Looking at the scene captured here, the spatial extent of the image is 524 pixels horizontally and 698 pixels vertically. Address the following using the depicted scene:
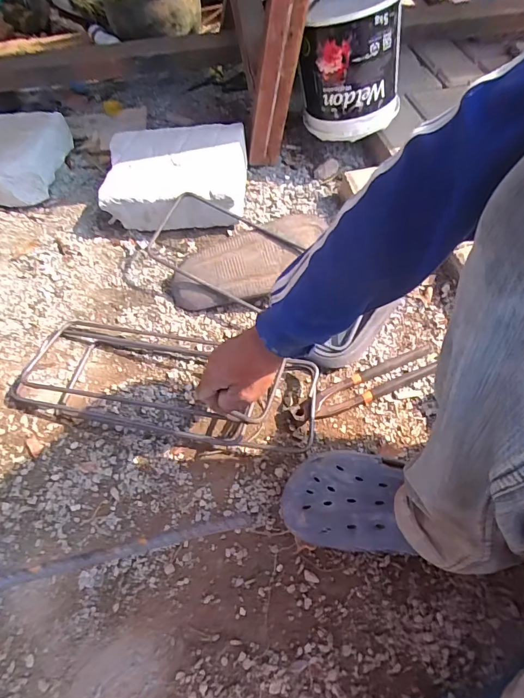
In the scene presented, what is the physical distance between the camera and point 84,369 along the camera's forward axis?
1.986 ft

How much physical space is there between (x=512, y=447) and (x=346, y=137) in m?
0.705

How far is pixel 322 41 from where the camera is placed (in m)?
0.636

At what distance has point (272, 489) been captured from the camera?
0.504 meters

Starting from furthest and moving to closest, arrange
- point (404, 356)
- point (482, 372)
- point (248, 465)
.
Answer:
point (404, 356) > point (248, 465) > point (482, 372)

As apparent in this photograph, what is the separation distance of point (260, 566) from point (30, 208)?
0.737 m

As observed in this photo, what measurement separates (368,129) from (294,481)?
0.651 metres

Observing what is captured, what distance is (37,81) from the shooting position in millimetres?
885

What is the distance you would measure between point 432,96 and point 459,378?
909mm

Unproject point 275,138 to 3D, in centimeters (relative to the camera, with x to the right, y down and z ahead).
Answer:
(2.6, -39.5, 75.9)

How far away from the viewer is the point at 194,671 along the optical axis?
41.7 centimetres

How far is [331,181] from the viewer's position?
0.790 metres

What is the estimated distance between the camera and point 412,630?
0.423 meters

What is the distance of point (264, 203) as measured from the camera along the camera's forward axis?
2.512ft

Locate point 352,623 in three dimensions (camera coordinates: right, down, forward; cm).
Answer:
(9.6, 29.1, 42.9)

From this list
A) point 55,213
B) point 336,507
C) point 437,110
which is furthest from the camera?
point 437,110

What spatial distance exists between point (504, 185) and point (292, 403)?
1.361 feet

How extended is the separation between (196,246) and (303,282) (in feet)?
1.276

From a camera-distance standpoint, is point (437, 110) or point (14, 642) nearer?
point (14, 642)

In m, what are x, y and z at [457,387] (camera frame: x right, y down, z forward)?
(0.115, 0.023, 0.238)

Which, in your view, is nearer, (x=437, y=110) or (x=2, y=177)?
(x=2, y=177)

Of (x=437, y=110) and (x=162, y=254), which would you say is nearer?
(x=162, y=254)

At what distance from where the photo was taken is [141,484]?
51.9cm
